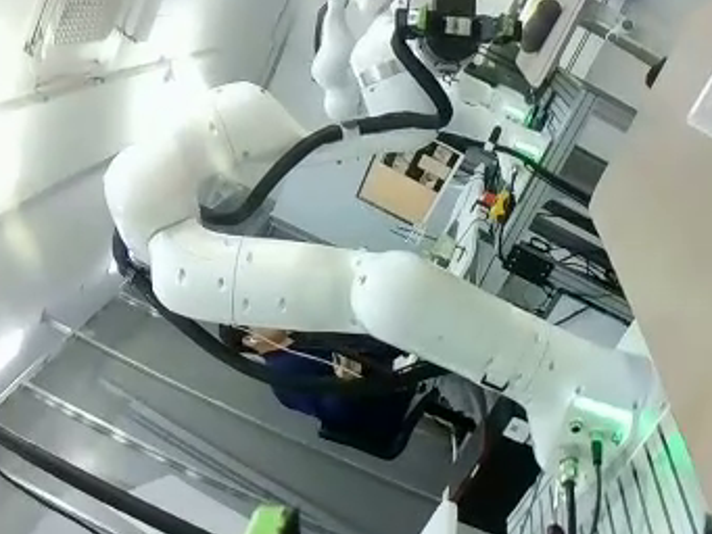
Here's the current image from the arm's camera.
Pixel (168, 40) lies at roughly 3.8 m from the camera.
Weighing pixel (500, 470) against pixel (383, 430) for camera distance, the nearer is pixel (500, 470).
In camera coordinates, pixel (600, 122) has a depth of 2.5 m.
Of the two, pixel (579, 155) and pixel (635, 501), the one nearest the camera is pixel (635, 501).
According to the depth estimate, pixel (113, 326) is 4.0 m from the camera.
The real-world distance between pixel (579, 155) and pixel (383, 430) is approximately 1.3 m.
